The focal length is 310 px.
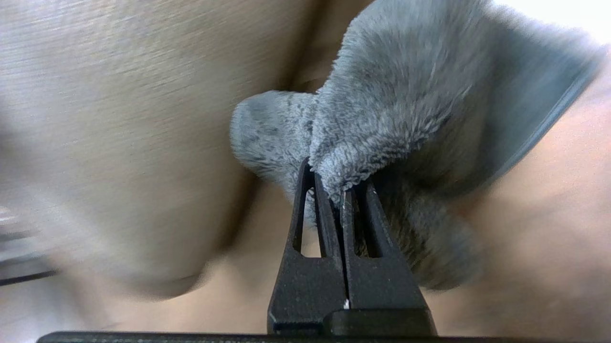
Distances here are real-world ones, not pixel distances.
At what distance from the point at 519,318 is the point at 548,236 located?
0.175 ft

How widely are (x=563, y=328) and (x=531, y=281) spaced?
0.026m

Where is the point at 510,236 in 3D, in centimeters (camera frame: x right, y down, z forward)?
(11.8, 3.4, 17.7)

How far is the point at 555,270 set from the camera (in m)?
0.164

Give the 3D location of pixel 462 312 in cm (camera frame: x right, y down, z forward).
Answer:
(10.3, 8.9, 20.1)

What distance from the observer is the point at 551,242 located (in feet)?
0.538

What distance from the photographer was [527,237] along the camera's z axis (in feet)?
0.562

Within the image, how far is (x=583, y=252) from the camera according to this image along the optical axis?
6.10 inches

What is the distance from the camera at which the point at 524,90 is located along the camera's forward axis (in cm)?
15.0

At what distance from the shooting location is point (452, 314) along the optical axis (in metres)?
0.206

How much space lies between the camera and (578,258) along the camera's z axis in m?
0.156

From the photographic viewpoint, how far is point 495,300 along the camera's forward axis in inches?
7.35

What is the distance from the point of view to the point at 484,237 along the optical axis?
18.6 centimetres

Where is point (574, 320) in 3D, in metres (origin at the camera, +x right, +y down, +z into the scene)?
(0.141, 0.075, 0.160)
